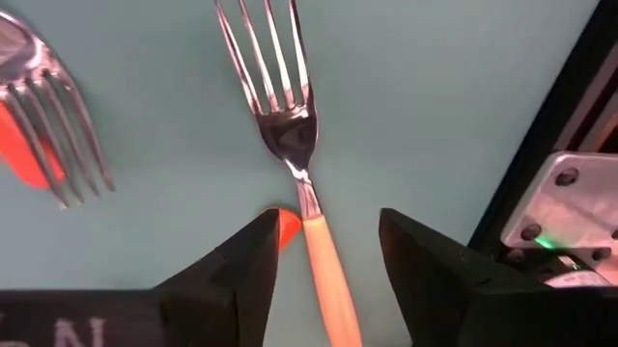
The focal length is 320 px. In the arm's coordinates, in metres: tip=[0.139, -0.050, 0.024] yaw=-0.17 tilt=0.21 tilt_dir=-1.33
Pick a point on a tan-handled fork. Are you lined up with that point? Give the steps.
Tan-handled fork: pixel (294, 145)
Going straight down, the gripper lands at: (325, 176)
Gap right in the picture ≈ -0.013 m
Gap up in the picture ≈ 0.017 m
Picture right, in the arm's axes = (cos(yaw), sin(yaw)) = (cos(-0.17), sin(-0.17)) = (0.986, -0.169)
Picture up, in the arm's axes = (-sin(yaw), cos(yaw)) = (0.169, 0.986)
Move = gap right · picture right + gap up · picture up = -0.013 · (0.986, -0.169) + 0.017 · (0.169, 0.986) = (-0.010, 0.019) m
Goal = tip + move = (0.139, -0.050) + (-0.010, 0.019) = (0.129, -0.031) m
Distance to move = √((-0.010)² + 0.019²) = 0.021 m
Lined up (within 0.02 m)? 0.021 ≥ 0.02, so no
